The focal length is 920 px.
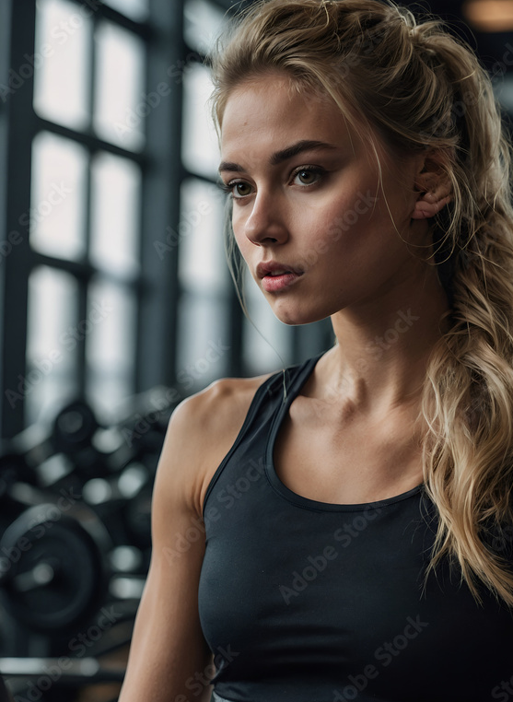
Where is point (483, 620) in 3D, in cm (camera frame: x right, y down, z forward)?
(20, 24, 80)

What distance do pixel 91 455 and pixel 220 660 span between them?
2645mm

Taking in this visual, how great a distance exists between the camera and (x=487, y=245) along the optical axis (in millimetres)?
1002

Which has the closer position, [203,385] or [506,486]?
[506,486]

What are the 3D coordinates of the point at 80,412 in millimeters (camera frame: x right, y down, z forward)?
(-661, 231, 3478)

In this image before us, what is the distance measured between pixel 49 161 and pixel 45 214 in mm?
255

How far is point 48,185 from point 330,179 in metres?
3.65

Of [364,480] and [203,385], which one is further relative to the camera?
[203,385]

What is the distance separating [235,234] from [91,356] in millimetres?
4031

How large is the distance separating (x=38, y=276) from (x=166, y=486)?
340cm

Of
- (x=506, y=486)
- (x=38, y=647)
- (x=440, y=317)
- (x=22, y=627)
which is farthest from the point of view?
(x=38, y=647)

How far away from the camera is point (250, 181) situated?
91 cm

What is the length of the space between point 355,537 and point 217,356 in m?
5.60

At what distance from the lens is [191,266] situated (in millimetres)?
5951

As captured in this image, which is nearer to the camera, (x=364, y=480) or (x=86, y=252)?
(x=364, y=480)

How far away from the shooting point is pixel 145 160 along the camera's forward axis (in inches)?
215

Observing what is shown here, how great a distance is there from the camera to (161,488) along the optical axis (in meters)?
0.99

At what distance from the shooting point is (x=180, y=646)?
3.16 feet

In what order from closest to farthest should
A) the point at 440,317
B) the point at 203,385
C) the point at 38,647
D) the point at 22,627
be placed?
the point at 440,317 < the point at 22,627 < the point at 38,647 < the point at 203,385

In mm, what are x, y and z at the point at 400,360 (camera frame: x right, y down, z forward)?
(152, 10, 970)

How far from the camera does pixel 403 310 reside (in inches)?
37.8

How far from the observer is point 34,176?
417cm

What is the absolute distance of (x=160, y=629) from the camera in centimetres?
96
